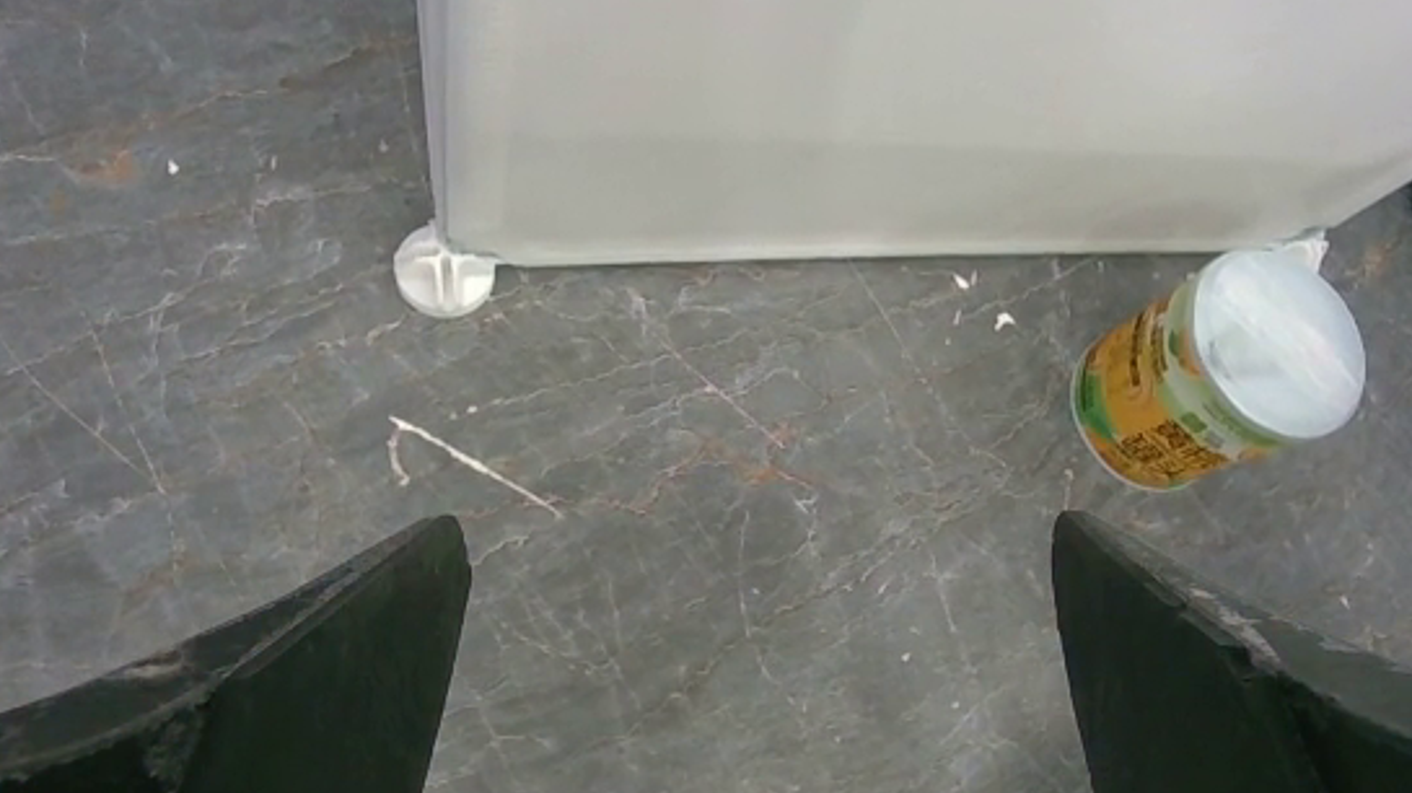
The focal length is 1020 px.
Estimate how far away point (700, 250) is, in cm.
39.3
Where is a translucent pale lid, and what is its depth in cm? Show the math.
Location: (1275, 330)
Endpoints: (1222, 256), (1335, 427)
Size in pixels = √((1335 − 1222)² + (427 − 256)²) = 205 px
Physical size ≈ 7.4 cm
Distance = focal length × physical size / size in pixels = 1020 × 7.4 / 205 = 36.8 cm
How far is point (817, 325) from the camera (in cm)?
41.5
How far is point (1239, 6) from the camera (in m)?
0.29
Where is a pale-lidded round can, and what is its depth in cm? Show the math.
Location: (1239, 366)
Endpoints: (1184, 283), (1246, 459)
Size in pixels = √((1246 − 1184)² + (459 − 283)²) = 187 px
Physical size ≈ 7.0 cm
Distance = focal length × physical size / size in pixels = 1020 × 7.0 / 187 = 38.2 cm
